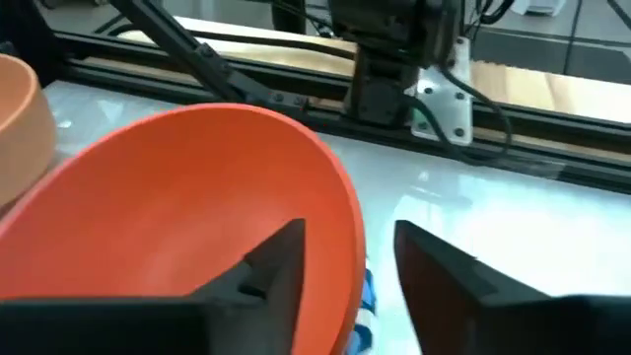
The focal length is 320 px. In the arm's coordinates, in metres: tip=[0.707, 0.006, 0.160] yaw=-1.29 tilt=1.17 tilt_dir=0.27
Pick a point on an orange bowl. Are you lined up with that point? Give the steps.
Orange bowl: pixel (152, 211)
Spot straight below the gripper: (350, 234)
Gap right in the image ≈ -0.097 m
Gap up in the image ≈ 0.043 m
Image right, in the arm's axes = (cos(yaw), sin(yaw)) = (cos(-1.29), sin(-1.29)) = (0.277, -0.961)
Image up, in the arm's axes = (-sin(yaw), cos(yaw)) = (0.961, 0.277)
Move = gap right × image right + gap up × image up = -0.097 × (0.277, -0.961) + 0.043 × (0.961, 0.277) = (0.014, 0.105) m
Target = tip + move = (0.707, 0.006) + (0.014, 0.105) = (0.721, 0.111) m
Distance to move = √(0.014² + 0.105²) = 0.106 m
Lined up (within 0.02 m)? 0.106 ≥ 0.02, so no
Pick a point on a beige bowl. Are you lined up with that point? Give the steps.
Beige bowl: pixel (27, 123)
Spot straight below the gripper: (350, 234)
Gap right in the image ≈ -0.203 m
Gap up in the image ≈ 0.111 m
Image right, in the arm's axes = (cos(yaw), sin(yaw)) = (cos(-1.29), sin(-1.29)) = (0.277, -0.961)
Image up, in the arm's axes = (-sin(yaw), cos(yaw)) = (0.961, 0.277)
Move = gap right × image right + gap up × image up = -0.203 × (0.277, -0.961) + 0.111 × (0.961, 0.277) = (0.050, 0.226) m
Target = tip + move = (0.707, 0.006) + (0.050, 0.226) = (0.757, 0.232) m
Distance to move = √(0.050² + 0.226²) = 0.231 m
Lined up (within 0.02 m)? 0.231 ≥ 0.02, so no
